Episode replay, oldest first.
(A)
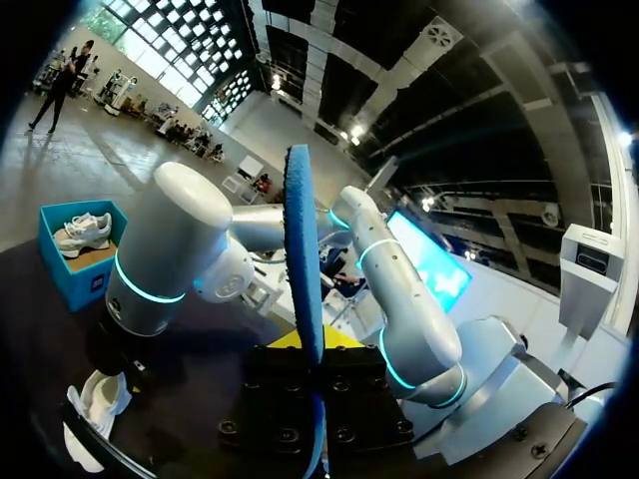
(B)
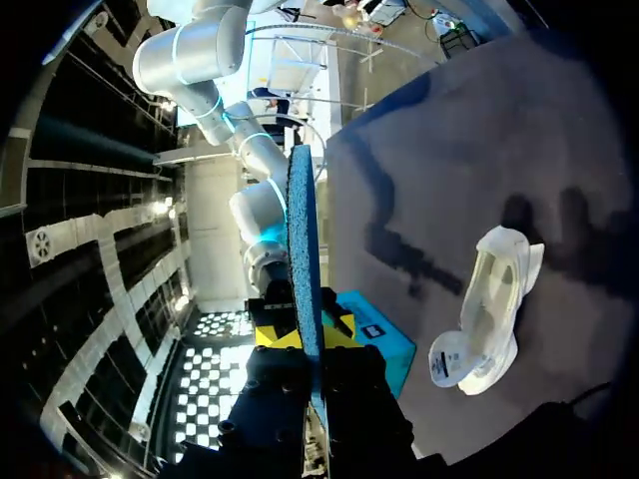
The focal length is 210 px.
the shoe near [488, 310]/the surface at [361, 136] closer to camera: shoe near [488, 310]
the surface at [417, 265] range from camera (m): 0.5
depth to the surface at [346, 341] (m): 0.1
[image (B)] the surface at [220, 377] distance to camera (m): 5.5
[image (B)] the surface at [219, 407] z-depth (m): 4.4
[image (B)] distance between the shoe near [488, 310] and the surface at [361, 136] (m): 0.6
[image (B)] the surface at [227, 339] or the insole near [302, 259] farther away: surface at [227, 339]
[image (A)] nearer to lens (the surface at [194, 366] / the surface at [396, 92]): surface at [194, 366]
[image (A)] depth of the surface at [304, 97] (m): 6.6
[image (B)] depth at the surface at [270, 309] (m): 0.3
